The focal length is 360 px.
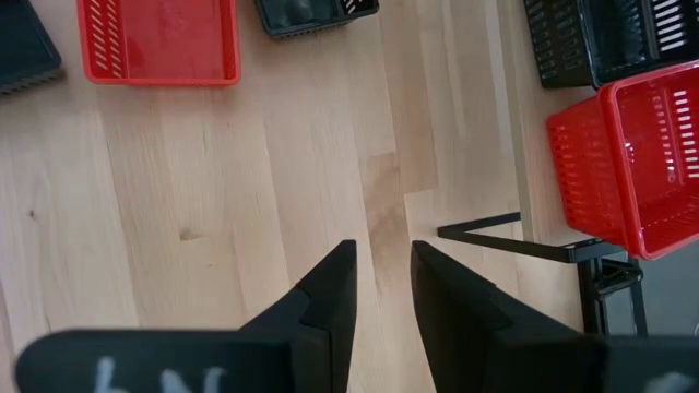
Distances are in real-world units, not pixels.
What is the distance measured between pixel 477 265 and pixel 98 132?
0.43 m

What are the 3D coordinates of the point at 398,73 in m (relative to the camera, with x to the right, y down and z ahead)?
(0.057, -0.141, 0.402)

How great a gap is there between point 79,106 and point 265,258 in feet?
0.71

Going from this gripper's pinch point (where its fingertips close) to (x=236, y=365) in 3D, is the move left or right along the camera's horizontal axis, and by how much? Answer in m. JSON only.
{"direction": "left", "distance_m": 0.022}

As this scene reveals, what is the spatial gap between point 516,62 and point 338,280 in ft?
0.88

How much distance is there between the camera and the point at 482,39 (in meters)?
0.44

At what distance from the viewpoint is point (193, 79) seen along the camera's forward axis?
0.34m

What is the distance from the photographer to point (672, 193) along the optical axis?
0.31 meters

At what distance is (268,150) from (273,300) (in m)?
0.15

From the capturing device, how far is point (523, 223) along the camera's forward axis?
0.28 m

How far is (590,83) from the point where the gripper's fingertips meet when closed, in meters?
0.22

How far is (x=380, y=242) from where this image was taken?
399 millimetres

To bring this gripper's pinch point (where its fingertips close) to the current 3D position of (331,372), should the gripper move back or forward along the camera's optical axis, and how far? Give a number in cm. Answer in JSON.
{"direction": "back", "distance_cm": 4.7}

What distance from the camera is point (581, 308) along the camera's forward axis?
47.9cm

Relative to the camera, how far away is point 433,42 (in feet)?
1.36

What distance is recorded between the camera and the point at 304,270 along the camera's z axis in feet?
1.23

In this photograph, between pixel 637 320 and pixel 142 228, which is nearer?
pixel 142 228

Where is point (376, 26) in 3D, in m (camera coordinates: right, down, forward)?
(0.031, -0.191, 0.394)

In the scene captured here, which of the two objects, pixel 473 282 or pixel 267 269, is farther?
pixel 267 269

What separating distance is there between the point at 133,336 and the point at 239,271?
1.107ft

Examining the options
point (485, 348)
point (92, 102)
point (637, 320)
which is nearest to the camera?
point (485, 348)

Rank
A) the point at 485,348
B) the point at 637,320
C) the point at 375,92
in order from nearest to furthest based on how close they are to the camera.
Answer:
the point at 485,348, the point at 375,92, the point at 637,320

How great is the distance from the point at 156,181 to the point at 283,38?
190 millimetres

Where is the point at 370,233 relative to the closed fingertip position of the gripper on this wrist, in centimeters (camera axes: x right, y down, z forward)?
(1.5, 2.1, 28.6)

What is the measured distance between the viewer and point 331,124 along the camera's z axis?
0.38 m

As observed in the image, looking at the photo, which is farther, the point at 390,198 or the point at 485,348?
the point at 390,198

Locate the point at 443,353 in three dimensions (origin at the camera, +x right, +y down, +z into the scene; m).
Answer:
(0.021, 0.034, 0.078)
